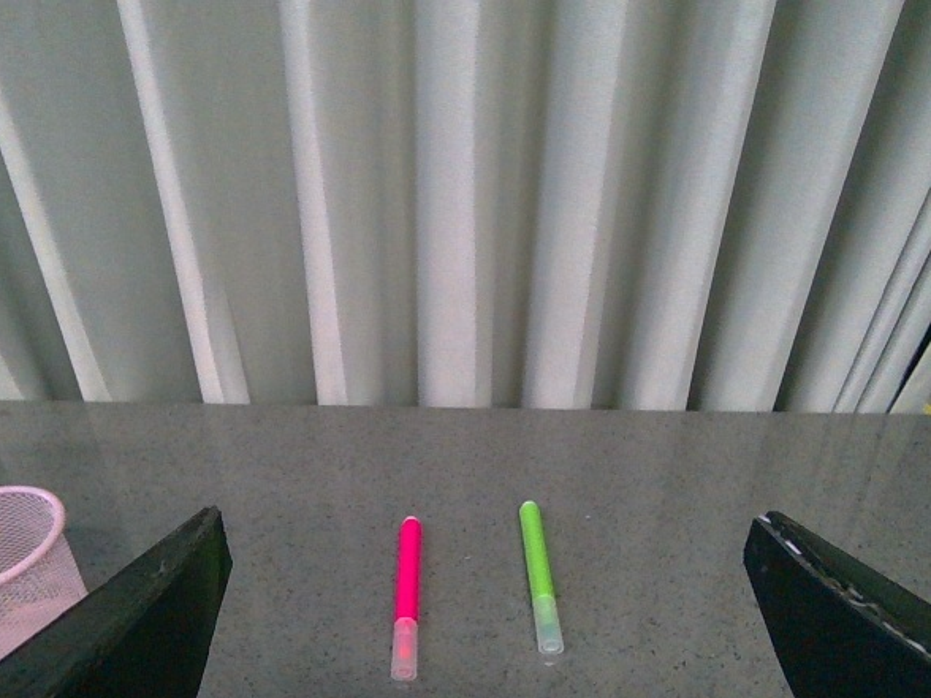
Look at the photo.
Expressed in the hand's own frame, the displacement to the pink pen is 0.8 inches left, 10.3 inches down and 10.1 inches forward.
